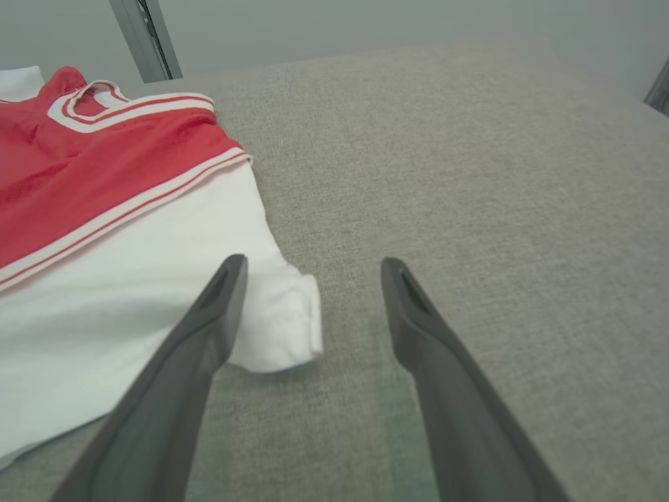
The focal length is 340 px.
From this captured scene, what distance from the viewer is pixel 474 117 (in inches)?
8.61

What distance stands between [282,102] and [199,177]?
10.7cm

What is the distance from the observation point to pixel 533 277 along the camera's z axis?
13.8 cm

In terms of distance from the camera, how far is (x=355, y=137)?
0.666 feet

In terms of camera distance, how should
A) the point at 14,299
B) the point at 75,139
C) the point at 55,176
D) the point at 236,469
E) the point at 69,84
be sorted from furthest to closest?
the point at 69,84
the point at 75,139
the point at 55,176
the point at 14,299
the point at 236,469

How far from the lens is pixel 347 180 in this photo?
0.18 meters

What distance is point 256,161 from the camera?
0.616 ft

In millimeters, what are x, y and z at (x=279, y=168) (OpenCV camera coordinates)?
(-30, -45, 183)

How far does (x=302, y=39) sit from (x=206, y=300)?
600 millimetres

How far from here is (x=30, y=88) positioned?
11.73 inches

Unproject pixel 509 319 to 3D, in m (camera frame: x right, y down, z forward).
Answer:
(0.063, 0.025, 0.127)

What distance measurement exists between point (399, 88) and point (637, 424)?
231 mm

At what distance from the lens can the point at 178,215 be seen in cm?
15.2

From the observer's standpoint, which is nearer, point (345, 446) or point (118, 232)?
point (345, 446)

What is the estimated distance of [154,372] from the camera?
66 millimetres

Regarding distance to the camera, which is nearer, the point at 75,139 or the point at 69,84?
the point at 75,139

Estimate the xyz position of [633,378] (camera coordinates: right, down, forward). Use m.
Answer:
(0.098, 0.042, 0.112)

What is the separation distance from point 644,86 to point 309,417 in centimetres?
103.0

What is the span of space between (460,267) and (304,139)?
11.7 centimetres

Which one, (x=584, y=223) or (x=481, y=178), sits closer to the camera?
(x=584, y=223)

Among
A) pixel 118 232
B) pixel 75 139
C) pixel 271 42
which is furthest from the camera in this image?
pixel 271 42

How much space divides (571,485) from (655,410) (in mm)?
39

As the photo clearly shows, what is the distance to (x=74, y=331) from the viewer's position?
11.5 cm
